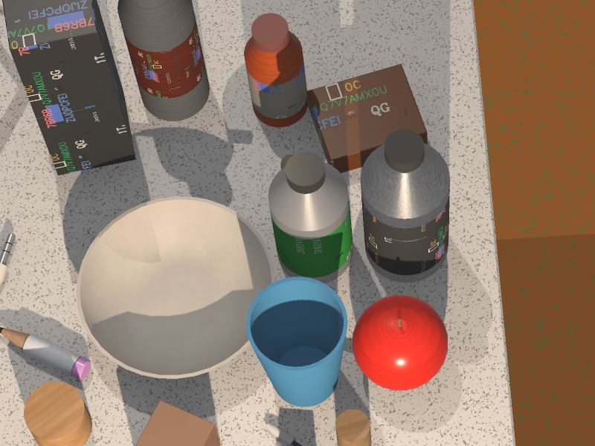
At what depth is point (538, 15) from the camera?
2734mm

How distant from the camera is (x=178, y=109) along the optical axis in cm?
159.6

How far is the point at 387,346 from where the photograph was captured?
56.63 inches

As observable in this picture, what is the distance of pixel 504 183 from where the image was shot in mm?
2617

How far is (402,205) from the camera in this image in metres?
1.419

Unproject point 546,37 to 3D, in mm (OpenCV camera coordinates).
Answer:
(362, -270, 2717)

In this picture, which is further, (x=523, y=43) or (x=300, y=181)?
(x=523, y=43)

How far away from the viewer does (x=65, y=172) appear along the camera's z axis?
1593mm

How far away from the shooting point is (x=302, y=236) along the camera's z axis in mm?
1454

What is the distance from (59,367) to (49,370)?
0.67 inches

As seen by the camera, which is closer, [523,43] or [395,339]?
[395,339]

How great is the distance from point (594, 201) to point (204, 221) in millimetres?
1161

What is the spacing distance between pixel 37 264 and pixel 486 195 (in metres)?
0.379

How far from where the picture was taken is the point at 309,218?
1.440m

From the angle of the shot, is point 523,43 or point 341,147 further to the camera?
point 523,43

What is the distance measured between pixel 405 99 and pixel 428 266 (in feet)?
0.503

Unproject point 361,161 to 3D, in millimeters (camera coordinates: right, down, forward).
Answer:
(53, -52, 1572)
